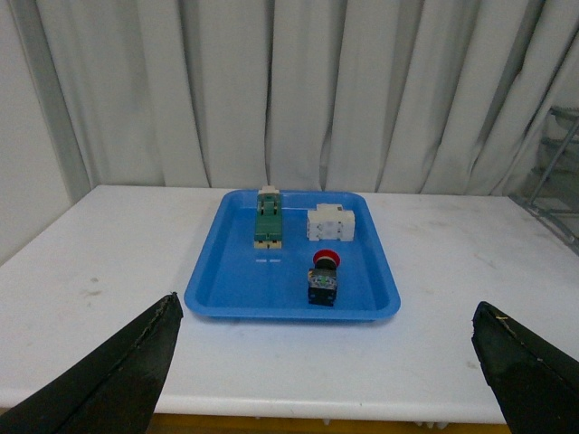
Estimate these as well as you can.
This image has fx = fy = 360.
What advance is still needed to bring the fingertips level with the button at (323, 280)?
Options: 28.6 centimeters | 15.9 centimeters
28.6 centimeters
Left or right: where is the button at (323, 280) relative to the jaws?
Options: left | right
right
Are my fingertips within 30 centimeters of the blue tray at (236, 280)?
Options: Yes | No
No
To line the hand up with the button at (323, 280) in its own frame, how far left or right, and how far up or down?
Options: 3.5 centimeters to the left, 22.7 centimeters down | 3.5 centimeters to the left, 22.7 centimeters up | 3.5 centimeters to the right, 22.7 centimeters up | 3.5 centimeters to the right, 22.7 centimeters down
3.5 centimeters to the right, 22.7 centimeters down
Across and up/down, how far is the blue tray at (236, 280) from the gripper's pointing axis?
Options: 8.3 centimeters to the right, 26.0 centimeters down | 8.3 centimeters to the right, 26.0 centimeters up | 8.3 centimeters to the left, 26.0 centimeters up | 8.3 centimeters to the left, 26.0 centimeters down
8.3 centimeters to the left, 26.0 centimeters down
